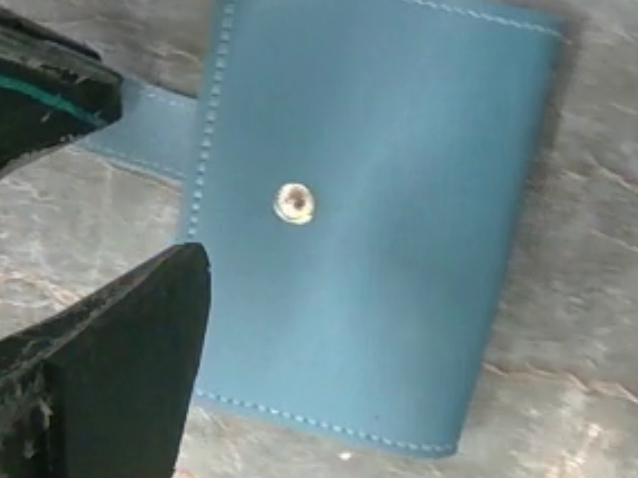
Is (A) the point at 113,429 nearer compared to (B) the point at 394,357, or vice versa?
(A) the point at 113,429

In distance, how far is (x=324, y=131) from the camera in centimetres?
20.3

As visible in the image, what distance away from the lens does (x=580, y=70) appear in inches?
7.61

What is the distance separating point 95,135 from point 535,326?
12.2 cm

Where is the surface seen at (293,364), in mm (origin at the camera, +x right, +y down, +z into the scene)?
(-5, 30, 217)

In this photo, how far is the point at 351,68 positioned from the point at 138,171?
68mm

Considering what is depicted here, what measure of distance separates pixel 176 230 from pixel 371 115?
0.066 meters

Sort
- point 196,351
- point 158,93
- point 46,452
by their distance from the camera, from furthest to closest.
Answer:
point 158,93 > point 196,351 > point 46,452

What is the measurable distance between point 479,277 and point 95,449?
0.110 meters

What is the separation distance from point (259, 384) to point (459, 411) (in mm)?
49

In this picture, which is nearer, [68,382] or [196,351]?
[68,382]

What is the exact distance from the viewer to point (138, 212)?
238 millimetres

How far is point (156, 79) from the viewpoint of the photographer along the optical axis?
0.751 feet

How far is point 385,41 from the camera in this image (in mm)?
194

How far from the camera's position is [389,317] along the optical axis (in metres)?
0.207

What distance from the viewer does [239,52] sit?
20.6 centimetres

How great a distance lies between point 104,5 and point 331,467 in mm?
131

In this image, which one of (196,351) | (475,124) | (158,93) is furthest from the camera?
(158,93)

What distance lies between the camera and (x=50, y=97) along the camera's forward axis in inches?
7.83

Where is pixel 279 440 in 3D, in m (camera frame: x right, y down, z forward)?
(-0.009, 0.052, 0.238)

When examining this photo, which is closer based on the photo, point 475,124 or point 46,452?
point 46,452

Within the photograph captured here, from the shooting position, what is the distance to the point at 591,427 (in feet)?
0.686

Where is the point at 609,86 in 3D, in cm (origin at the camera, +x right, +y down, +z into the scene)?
(6.6, -3.5, 19.2)
